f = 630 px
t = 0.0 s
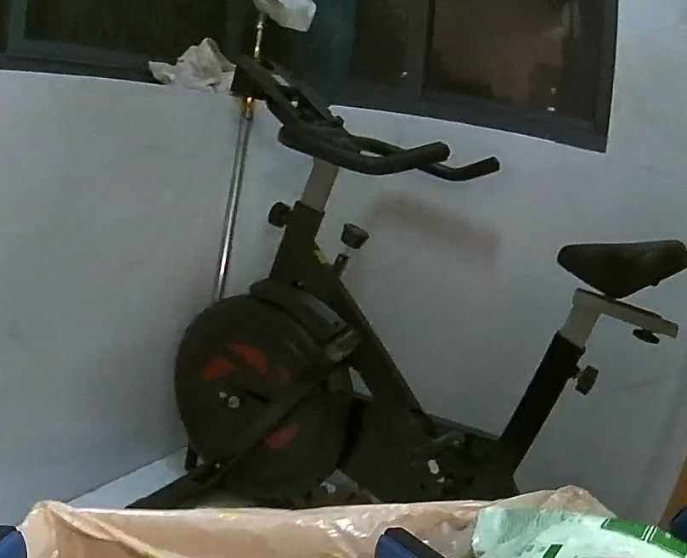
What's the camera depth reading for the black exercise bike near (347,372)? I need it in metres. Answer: 1.28
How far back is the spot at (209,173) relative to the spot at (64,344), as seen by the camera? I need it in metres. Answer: 0.33
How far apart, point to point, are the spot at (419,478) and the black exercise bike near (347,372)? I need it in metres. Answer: 0.26
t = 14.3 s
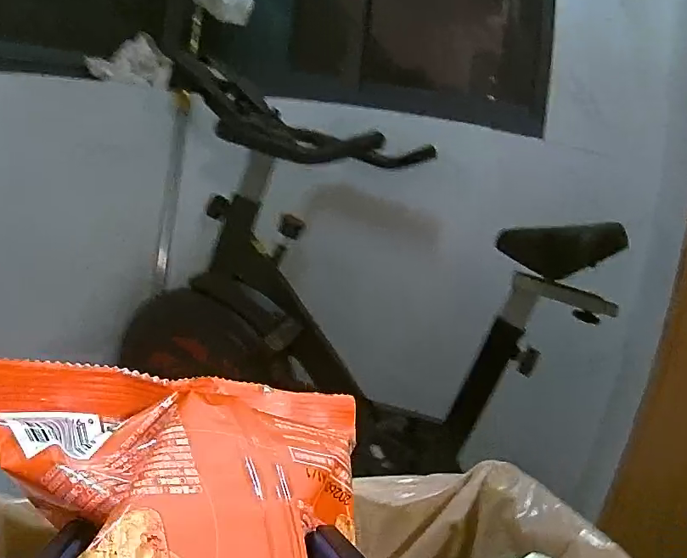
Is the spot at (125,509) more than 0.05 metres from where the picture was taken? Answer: yes
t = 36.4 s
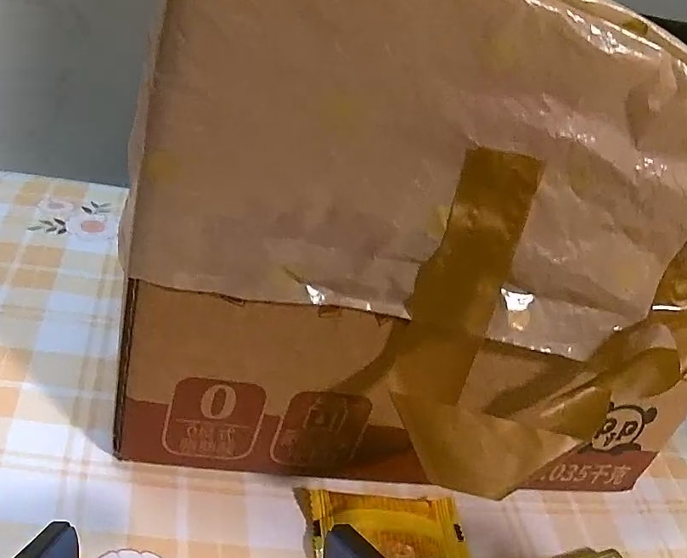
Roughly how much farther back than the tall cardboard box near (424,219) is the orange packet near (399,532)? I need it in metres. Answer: 0.04
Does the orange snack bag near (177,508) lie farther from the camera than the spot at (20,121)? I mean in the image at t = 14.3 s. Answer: no
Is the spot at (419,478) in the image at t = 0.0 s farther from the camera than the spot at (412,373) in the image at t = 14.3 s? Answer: no
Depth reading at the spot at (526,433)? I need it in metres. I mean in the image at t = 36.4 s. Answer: 0.21
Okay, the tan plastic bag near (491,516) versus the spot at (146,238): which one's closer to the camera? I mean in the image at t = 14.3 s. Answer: tan plastic bag near (491,516)
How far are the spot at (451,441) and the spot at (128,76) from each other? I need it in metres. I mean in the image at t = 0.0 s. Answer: 1.04
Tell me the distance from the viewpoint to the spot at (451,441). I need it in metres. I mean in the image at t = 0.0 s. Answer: 1.04
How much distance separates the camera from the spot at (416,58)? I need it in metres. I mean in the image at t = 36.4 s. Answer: 0.18
